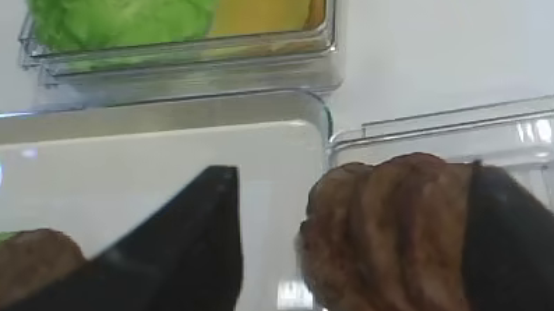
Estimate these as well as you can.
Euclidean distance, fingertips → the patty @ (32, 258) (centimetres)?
31.4 cm
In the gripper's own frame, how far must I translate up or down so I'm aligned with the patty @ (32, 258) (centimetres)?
down by 15.5 cm
